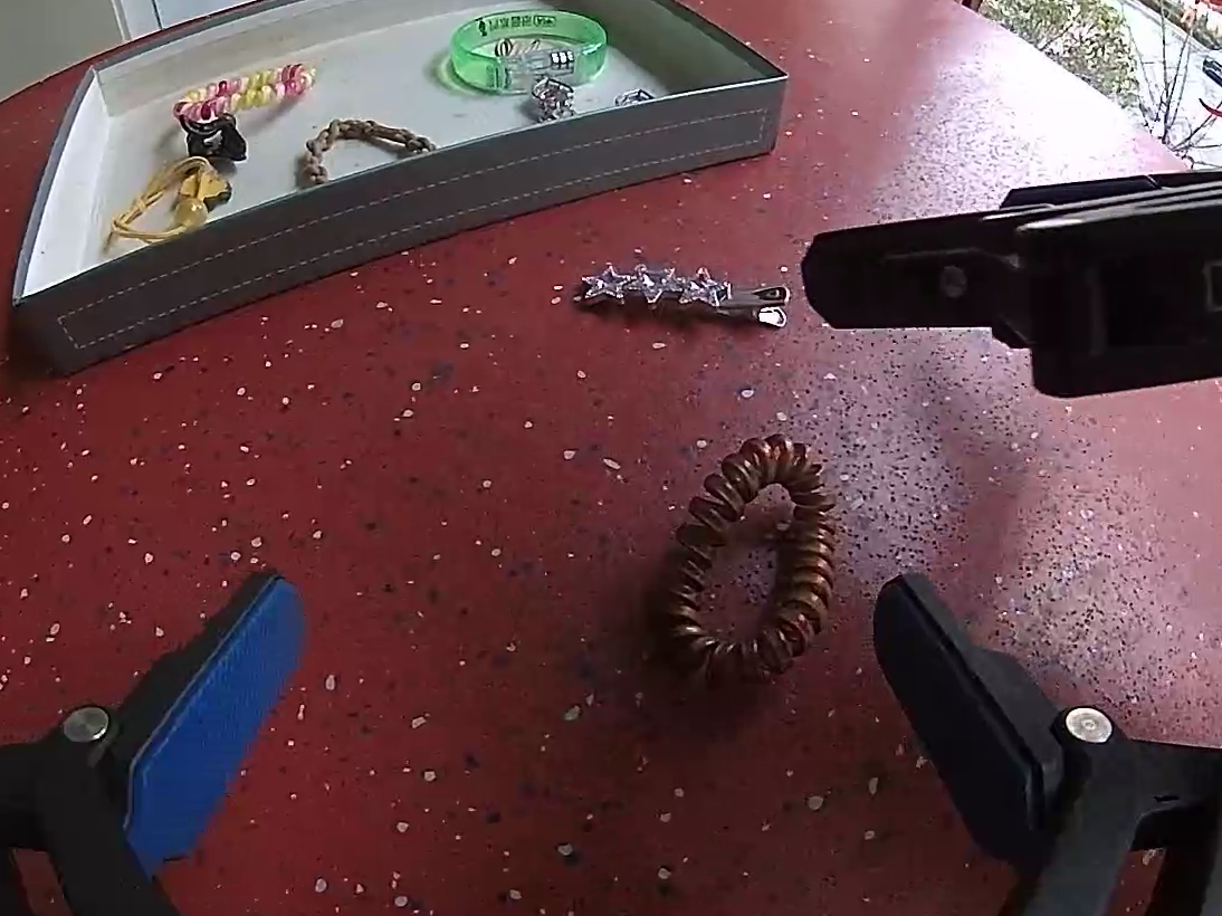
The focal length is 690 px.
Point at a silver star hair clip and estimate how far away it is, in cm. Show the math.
Pixel: (680, 292)
Opposite edges: (583, 280), (786, 303)
Apparent size = √((786 - 583)² + (303 - 280)²) = 204 px
Real size ≈ 6.3 cm
Depth = focal length · real size / apparent size = 690 · 6.3 / 204 = 21.3 cm
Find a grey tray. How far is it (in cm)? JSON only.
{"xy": [402, 225], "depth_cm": 21.6}
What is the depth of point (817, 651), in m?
0.145
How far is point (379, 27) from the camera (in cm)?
34.7
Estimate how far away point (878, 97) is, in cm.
31.5
